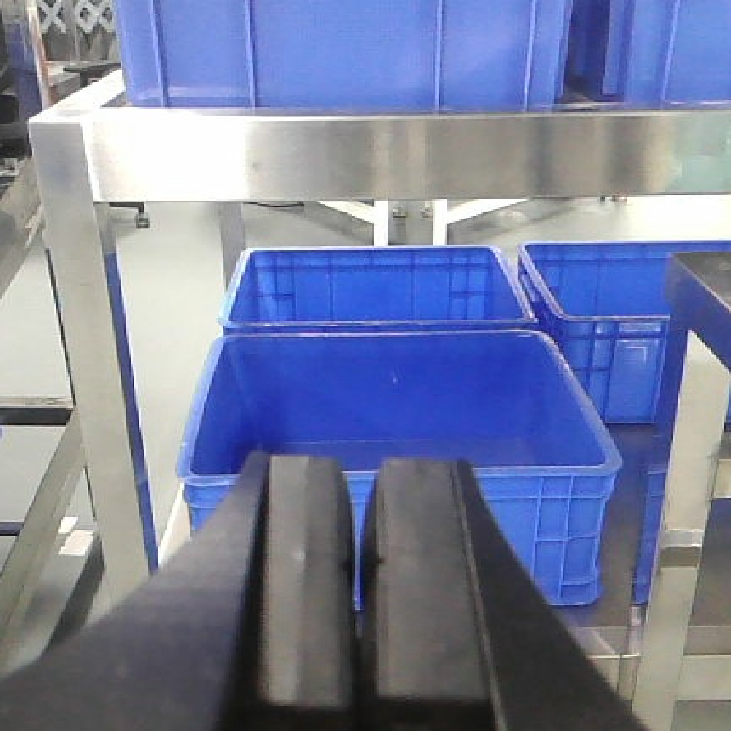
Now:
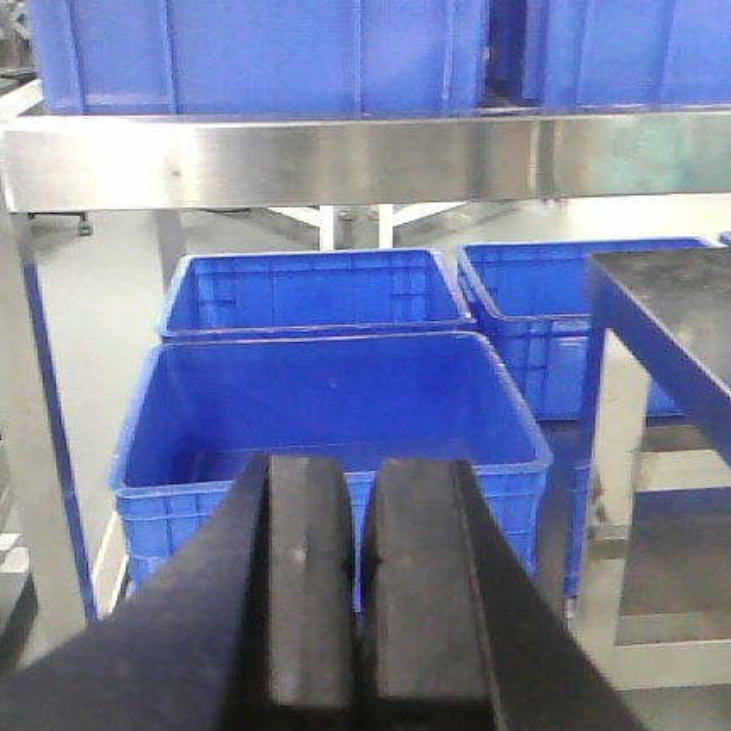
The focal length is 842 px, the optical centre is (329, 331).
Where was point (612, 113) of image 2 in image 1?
[698, 109]
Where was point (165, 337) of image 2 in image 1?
[228, 329]
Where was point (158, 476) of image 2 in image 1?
[222, 466]
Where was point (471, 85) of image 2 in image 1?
[552, 81]
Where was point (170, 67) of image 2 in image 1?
[251, 60]
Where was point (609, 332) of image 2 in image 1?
[691, 333]
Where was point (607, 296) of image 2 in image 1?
[690, 297]
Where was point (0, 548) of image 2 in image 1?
[62, 531]
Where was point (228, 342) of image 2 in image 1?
[290, 335]
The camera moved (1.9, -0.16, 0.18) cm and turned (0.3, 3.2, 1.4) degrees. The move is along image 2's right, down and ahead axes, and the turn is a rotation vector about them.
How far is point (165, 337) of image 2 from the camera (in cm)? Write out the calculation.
Same point in image 1: (228, 329)
Lens distortion: small
Corrected for the turn = (228, 329) rotated by (-0.3, -3.2, -1.4) degrees = (180, 336)
Shift in x = 180 - 165 = 15 px
Pixels from centre = 180 - 329 = -149 px
Depth = (focal length * move right - pixels from centre * move ahead) / shift = (842 * 1.9 - (-149) * 0.18) / 15 = (1599.8 - (-26.82)) / 15 = 1626.62 / 15 = 108.4 cm
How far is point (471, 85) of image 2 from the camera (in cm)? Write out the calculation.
Same point in image 1: (552, 81)
Lens distortion: small
Corrected for the turn = (552, 81) rotated by (-0.3, -3.2, -1.4) degrees = (496, 84)
Shift in x = 496 - 471 = 25 px
Pixels from centre = 496 - 329 = 167 px
Depth = (focal length * move right - pixels from centre * move ahead) / shift = (842 * 1.9 - 167 * 0.18) / 25 = (1599.8 - 30.06) / 25 = 1569.74 / 25 = 62.8 cm
